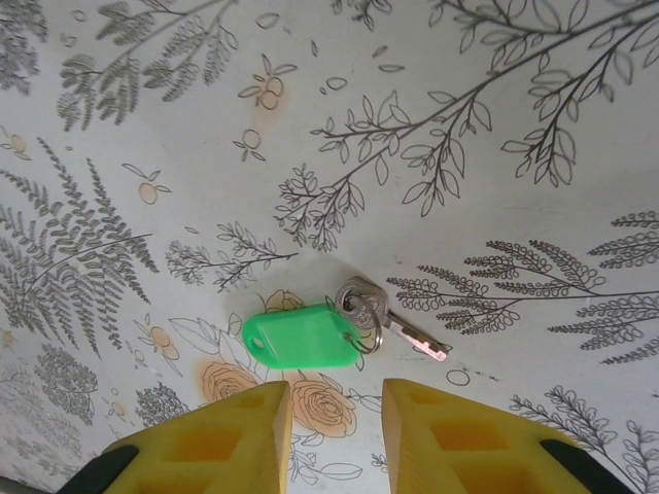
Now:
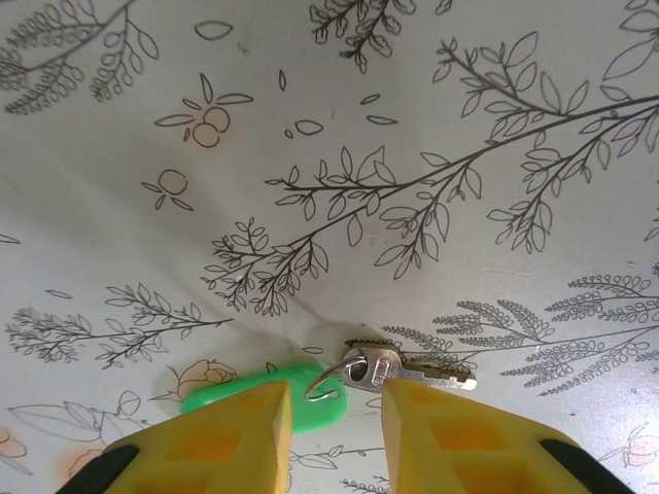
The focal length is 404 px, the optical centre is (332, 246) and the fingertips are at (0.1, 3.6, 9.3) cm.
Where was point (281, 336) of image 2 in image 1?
[334, 270]
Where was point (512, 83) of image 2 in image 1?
[503, 12]
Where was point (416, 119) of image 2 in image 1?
[420, 62]
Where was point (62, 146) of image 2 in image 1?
[189, 120]
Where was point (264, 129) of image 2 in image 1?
[305, 89]
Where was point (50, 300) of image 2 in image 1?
[187, 234]
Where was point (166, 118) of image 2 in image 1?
[244, 91]
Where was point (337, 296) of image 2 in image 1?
[374, 234]
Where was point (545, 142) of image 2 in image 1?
[550, 64]
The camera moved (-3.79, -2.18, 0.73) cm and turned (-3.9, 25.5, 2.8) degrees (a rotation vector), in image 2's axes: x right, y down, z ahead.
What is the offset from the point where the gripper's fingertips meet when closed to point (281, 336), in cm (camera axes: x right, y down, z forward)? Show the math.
In image 1: (334, 270)
Lens distortion: small
With the camera's turn undone = (334, 270) rotated by (3.9, -25.5, -2.8) degrees = (143, 248)
Shift in x = 143 - 281 = -138 px
Pixels from centre = 143 - 332 = -189 px
Depth = (focal length * move right - pixels from centre * move ahead) / shift = (404 * (-3.79) - (-189) * 0.73) / (-138) = (-1531.16 - (-137.97)) / (-138) = -1393.19 / (-138) = 10.1 cm
Right of the camera = (x - centre x) * depth / focal length = (281 - 332) * 10.1 / 404 = -1.3 cm
Down from the camera = (y - centre y) * depth / focal length = (336 - 246) * 10.1 / 404 = 2.2 cm
Offset = (right, down, depth) - fingertips = (-1.3, 2.2, 10.1) - (0.1, 3.6, 9.3) = (-1.4, -1.4, 0.8) cm
Between the fingers? maybe
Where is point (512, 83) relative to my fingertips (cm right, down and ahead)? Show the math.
In image 1: (503, 12)
Lens distortion: small
With the camera's turn undone = (503, 12) rotated by (3.9, -25.5, -2.8) degrees = (305, -10)
Shift in x = 305 - 512 = -207 px
Pixels from centre = 305 - 332 = -27 px
Depth = (focal length * move right - pixels from centre * move ahead) / shift = (404 * (-3.79) - (-27) * 0.73) / (-207) = (-1531.16 - (-19.71)) / (-207) = -1511.45 / (-207) = 7.3 cm
Right of the camera = (x - centre x) * depth / focal length = (512 - 332) * 7.3 / 404 = 3.3 cm
Down from the camera = (y - centre y) * depth / focal length = (83 - 246) * 7.3 / 404 = -2.9 cm
Offset = (right, down, depth) - fingertips = (3.3, -2.9, 7.3) - (0.1, 3.6, 9.3) = (3.2, -6.5, -2.0) cm
Between the fingers? no
